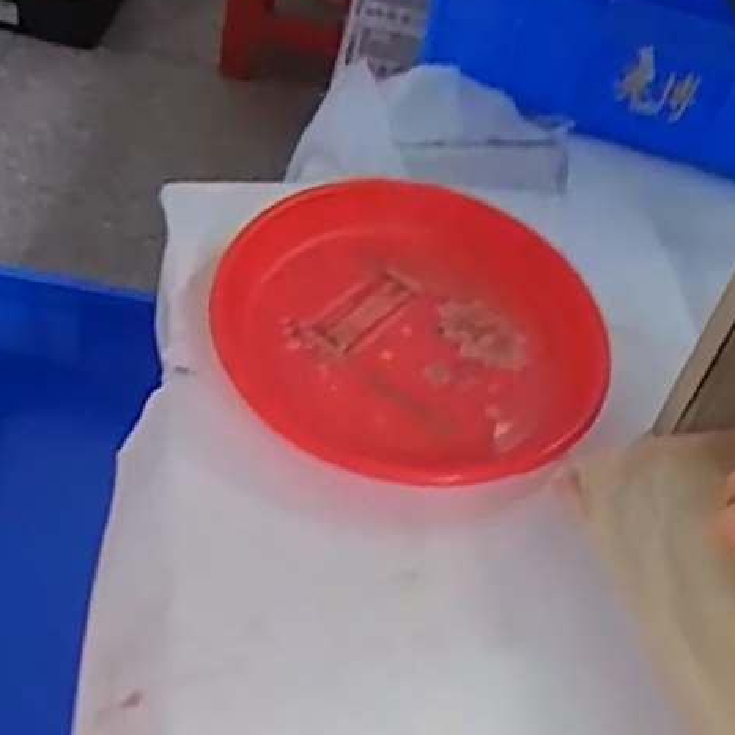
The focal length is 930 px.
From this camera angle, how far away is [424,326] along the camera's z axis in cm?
59.6

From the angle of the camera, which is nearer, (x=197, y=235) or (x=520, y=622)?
(x=520, y=622)

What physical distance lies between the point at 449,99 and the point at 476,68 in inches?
1.46

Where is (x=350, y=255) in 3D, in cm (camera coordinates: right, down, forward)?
(-1.0, -7.2, 61.3)

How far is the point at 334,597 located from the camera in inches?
17.97

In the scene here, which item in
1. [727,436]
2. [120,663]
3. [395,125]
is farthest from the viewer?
[395,125]

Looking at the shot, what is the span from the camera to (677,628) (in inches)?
18.21

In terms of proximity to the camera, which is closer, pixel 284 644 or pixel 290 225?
pixel 284 644

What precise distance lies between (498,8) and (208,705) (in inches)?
21.63

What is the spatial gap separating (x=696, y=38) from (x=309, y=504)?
469 millimetres

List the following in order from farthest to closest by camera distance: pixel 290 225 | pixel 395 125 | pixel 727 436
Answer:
pixel 395 125
pixel 290 225
pixel 727 436

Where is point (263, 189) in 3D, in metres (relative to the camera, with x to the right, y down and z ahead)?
(-0.072, -0.124, 0.674)

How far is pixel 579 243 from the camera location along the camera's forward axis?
2.349ft

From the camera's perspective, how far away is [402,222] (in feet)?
2.017

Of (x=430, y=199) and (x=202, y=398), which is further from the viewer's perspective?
(x=430, y=199)

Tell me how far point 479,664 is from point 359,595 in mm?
69

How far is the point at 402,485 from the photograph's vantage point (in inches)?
19.23

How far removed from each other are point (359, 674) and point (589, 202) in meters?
0.436

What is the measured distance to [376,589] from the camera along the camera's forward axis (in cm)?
46.2

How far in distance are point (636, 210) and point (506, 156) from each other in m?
0.112

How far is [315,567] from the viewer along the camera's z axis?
0.463 meters

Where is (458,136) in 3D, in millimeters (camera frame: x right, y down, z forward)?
(72, -180, 735)

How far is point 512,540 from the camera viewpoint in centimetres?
48.9
